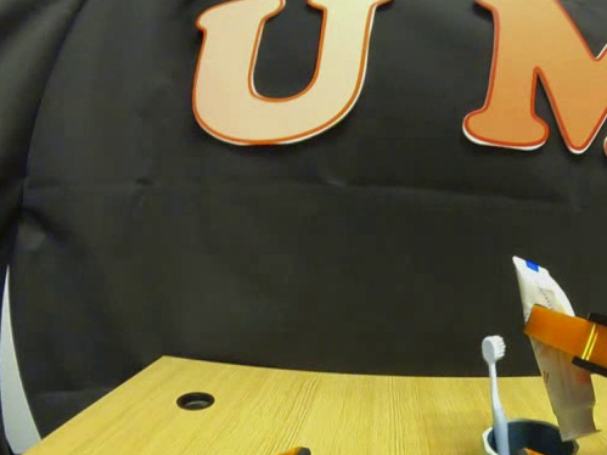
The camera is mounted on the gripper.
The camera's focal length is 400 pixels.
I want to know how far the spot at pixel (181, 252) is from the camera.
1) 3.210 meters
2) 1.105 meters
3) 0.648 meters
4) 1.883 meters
3)
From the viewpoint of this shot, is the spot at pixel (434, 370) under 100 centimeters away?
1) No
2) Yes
2)
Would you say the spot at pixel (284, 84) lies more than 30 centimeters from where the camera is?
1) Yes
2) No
1)
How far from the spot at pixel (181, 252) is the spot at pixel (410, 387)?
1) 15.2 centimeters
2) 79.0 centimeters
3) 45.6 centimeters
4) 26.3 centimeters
3)
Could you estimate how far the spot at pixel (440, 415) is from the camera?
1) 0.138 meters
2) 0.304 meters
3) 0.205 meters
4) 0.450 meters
4)
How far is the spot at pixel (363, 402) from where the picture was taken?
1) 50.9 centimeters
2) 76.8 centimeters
1)
